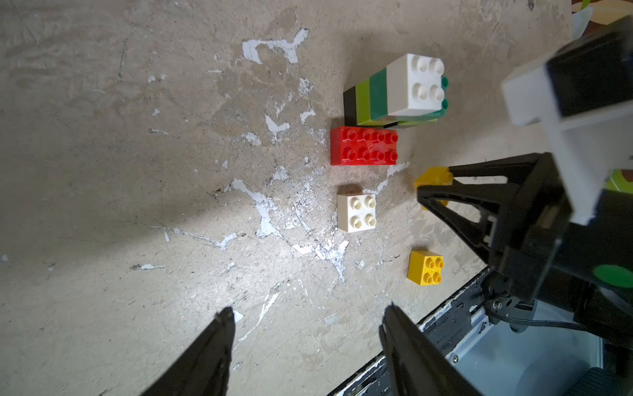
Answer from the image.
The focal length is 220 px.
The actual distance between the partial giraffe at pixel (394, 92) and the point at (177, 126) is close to one hundred fifty-four millimetres.
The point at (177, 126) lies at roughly one hundred fifty-eight millimetres from the camera.
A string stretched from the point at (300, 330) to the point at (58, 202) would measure one hundred ninety-nine millimetres.
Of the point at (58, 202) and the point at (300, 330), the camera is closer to the point at (58, 202).
